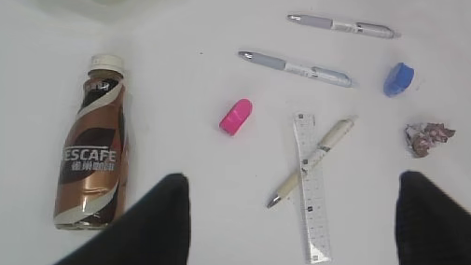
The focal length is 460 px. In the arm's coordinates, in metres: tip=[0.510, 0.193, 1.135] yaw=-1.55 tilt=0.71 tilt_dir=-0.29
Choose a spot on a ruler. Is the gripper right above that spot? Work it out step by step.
Ruler: at (309, 185)
Going straight down, the gripper lands at: (193, 222)
Error right in the image ~ 0.119 m
Error up in the image ~ 0.040 m
Image right, in the arm's axes = (cos(yaw), sin(yaw)) = (cos(-1.55), sin(-1.55)) = (0.021, -1.000)
Image up, in the arm's axes = (-sin(yaw), cos(yaw)) = (1.000, 0.021)
Move = error right * image right + error up * image up = 0.119 * (0.021, -1.000) + 0.040 * (1.000, 0.021) = (0.042, -0.118) m
New position = tip + move = (0.510, 0.193) + (0.042, -0.118) = (0.552, 0.075) m
Distance to move = sqrt(0.042**2 + (-0.118)**2) = 0.125 m
Lined up (within 0.02 m)? 0.125 >= 0.02, so no
